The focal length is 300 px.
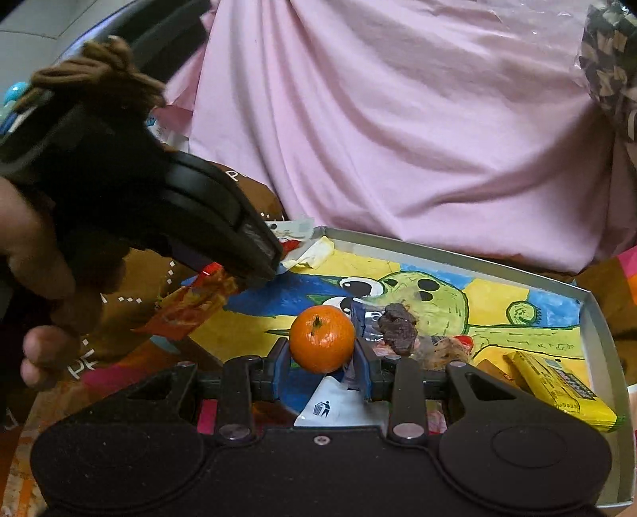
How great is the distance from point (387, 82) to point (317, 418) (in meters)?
0.462

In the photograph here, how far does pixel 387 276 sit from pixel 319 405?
8.69 inches

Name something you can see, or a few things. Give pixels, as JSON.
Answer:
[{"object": "shallow tray", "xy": [597, 318]}]

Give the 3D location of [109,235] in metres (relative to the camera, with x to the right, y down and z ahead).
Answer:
(-0.084, -0.015, 0.095)

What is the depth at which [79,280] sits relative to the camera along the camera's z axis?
89 millimetres

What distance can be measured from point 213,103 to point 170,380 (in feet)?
1.761

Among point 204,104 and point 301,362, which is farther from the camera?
point 204,104

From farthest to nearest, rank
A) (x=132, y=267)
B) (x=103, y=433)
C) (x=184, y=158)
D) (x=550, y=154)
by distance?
(x=550, y=154) > (x=132, y=267) > (x=184, y=158) > (x=103, y=433)

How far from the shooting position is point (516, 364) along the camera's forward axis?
0.584 ft

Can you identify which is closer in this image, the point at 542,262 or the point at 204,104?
the point at 542,262

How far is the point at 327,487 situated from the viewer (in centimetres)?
4.0

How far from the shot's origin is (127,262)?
0.801 ft

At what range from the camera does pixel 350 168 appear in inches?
15.73

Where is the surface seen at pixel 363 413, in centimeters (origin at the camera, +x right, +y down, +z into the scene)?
(1.9, 6.5, 12.7)

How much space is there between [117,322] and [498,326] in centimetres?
34.4

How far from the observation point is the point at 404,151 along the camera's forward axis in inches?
15.30

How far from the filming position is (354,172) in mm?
398

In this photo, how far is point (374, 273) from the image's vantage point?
1.115 ft
